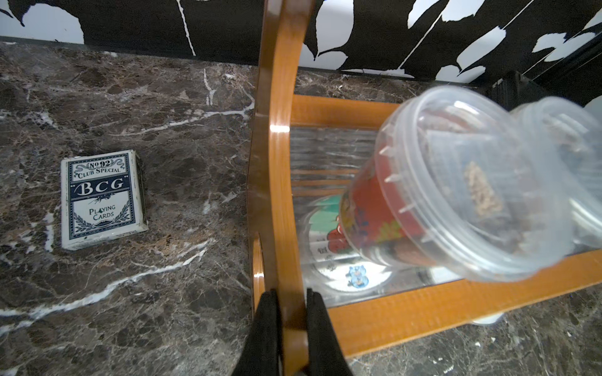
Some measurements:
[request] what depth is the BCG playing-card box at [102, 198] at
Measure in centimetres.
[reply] 21.9
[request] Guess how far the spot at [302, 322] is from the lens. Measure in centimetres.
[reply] 7.8
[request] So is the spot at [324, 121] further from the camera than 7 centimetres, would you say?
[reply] Yes.
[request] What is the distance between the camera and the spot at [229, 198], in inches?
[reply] 10.7
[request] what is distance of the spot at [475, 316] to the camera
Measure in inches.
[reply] 4.5
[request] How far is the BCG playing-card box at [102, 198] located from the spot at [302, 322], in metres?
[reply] 0.249
